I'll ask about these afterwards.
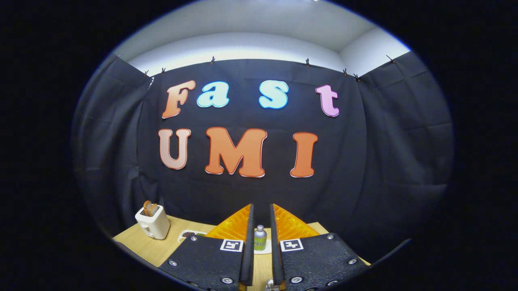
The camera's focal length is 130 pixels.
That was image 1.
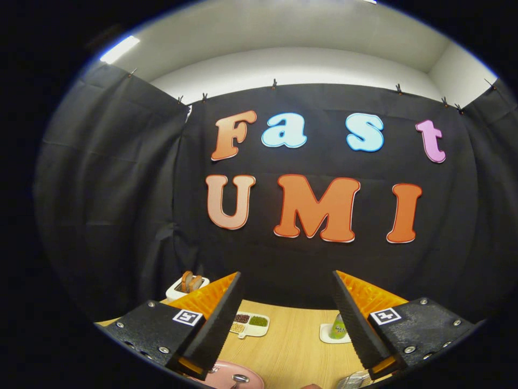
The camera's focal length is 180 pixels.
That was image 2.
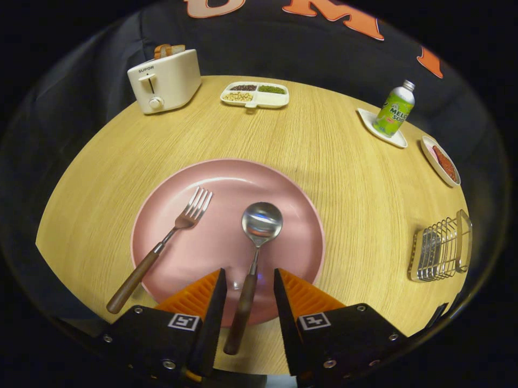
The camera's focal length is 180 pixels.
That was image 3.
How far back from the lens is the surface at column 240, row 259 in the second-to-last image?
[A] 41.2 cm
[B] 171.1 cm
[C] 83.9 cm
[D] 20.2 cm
C

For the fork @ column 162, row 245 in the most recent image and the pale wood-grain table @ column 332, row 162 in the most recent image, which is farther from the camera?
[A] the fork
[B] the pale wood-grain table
B

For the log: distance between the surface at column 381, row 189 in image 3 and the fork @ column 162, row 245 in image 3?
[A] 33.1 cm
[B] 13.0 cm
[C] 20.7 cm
A

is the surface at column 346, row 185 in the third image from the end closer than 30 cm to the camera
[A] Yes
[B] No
B

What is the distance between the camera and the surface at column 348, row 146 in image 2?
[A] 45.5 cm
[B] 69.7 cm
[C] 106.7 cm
B

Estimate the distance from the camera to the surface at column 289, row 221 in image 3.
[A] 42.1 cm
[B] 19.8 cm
B

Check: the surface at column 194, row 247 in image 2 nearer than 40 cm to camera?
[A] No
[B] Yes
A

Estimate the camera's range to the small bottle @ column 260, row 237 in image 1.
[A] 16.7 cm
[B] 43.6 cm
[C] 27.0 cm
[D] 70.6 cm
B

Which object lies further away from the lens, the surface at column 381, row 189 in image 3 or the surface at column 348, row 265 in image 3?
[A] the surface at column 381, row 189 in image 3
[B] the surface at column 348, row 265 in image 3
A

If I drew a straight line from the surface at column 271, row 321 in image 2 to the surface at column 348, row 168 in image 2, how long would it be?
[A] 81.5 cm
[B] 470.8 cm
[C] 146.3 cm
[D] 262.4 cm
A

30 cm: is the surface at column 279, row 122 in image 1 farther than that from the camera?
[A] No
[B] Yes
B

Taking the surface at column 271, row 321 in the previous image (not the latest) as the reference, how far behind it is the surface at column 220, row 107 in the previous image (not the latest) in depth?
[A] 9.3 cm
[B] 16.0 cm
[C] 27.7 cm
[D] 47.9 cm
D

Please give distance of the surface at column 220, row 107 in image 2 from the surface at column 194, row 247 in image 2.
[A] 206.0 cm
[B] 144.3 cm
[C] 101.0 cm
C

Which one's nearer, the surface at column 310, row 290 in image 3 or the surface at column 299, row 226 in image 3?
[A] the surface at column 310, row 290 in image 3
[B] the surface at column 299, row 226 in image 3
A

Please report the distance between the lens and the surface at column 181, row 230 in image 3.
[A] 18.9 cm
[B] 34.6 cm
A

